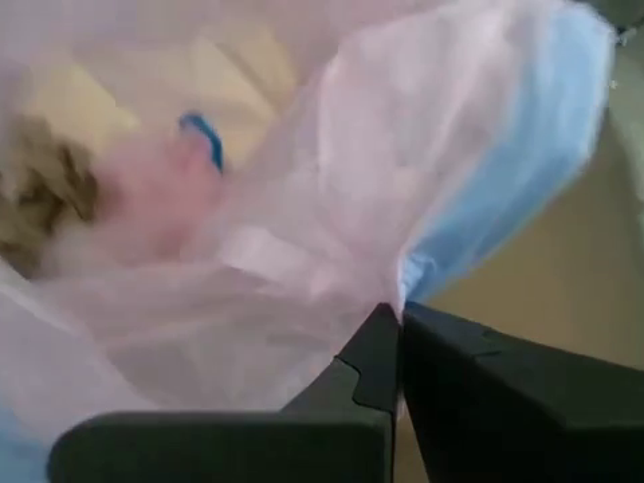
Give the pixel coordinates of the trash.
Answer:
[3, 201]

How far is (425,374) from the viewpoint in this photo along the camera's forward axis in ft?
0.23

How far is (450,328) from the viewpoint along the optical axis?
3.15 inches

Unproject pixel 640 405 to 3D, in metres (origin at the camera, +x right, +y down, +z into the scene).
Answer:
(0.033, 0.017, 0.042)

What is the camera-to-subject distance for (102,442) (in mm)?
39

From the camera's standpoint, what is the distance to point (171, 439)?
0.124ft

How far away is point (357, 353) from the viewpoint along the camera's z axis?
0.08 meters

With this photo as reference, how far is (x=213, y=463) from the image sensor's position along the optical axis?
0.124 ft

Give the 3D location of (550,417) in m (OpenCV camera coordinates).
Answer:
(0.024, 0.019, 0.044)

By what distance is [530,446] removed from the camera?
0.109ft

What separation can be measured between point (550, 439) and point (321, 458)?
0.02 meters

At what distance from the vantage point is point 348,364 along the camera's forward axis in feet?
0.24

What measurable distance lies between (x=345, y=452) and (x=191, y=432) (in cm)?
1.3

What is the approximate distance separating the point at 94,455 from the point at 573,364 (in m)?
0.06
